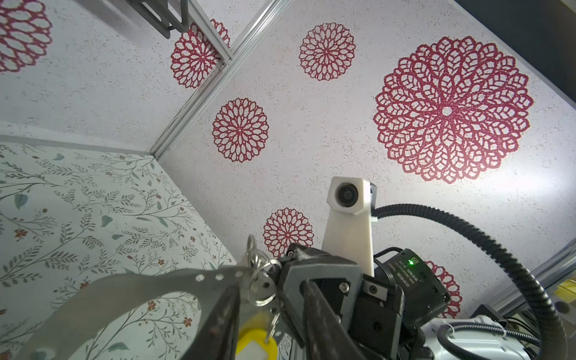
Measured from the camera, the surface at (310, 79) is 65.0cm away.
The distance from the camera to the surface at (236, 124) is 70.9cm.
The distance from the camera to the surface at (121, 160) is 56.2cm.
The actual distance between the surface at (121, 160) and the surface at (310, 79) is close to 60.5cm.
